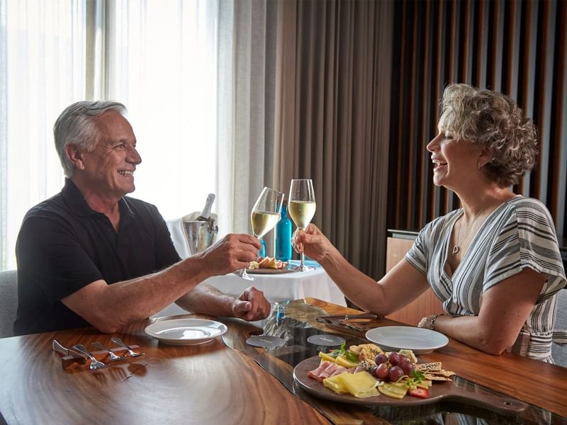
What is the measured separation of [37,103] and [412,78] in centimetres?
285

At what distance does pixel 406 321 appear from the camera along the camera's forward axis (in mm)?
3537

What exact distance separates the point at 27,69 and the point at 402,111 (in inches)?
114

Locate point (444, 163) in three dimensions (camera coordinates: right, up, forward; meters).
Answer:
(0.53, 0.16, 1.74)

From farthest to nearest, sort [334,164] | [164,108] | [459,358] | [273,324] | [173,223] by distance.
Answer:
1. [334,164]
2. [164,108]
3. [173,223]
4. [273,324]
5. [459,358]

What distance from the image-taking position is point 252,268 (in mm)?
2484

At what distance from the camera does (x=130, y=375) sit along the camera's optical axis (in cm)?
100

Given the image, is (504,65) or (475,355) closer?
(475,355)

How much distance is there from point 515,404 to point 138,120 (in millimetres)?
2921

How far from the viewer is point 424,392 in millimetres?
897

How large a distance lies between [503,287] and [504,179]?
0.46 meters

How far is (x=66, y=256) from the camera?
1456 mm

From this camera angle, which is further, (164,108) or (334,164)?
(334,164)

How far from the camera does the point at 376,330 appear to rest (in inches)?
51.5

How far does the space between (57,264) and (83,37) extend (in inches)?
81.9

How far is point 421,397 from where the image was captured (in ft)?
2.90

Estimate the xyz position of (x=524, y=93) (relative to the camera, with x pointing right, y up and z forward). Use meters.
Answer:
(1.58, 0.78, 3.46)

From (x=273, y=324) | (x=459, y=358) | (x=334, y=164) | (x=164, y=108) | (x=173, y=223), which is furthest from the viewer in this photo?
(x=334, y=164)

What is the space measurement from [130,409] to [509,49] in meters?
3.57

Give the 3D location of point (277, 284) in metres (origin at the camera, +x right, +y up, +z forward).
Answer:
(-0.03, -0.33, 2.43)

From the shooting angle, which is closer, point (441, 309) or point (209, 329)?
point (209, 329)

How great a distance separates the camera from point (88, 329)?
1.34 meters

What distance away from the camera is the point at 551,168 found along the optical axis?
3.35m
